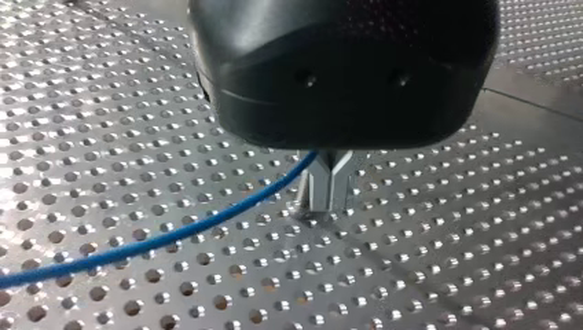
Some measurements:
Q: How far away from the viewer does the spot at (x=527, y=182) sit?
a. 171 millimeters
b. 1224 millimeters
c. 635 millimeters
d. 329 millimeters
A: d
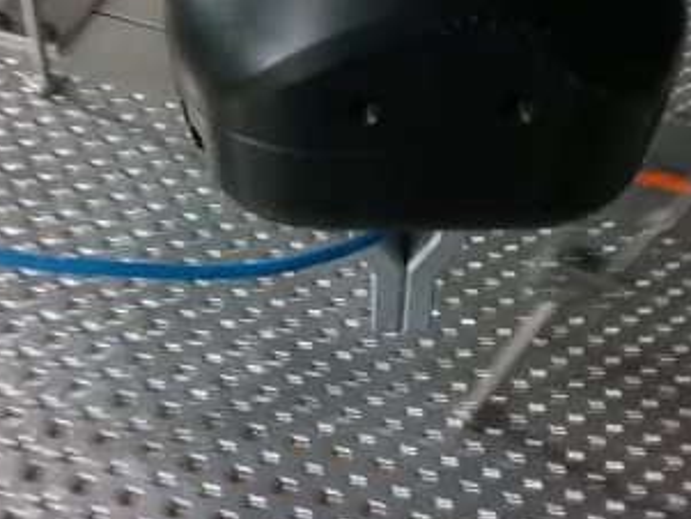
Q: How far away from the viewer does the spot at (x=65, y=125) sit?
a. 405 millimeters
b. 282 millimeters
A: a
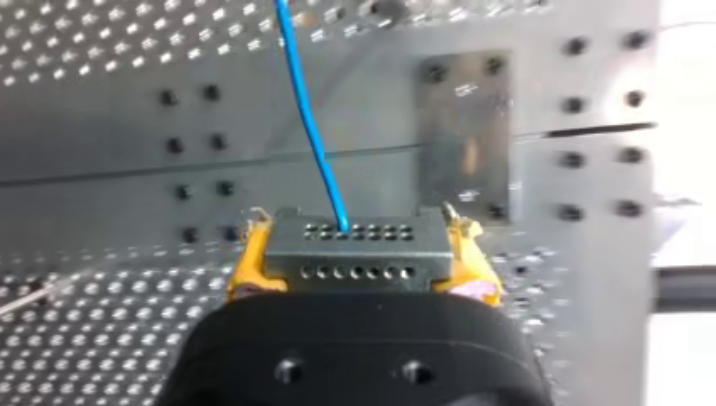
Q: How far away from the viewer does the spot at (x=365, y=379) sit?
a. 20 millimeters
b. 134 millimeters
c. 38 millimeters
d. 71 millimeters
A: d
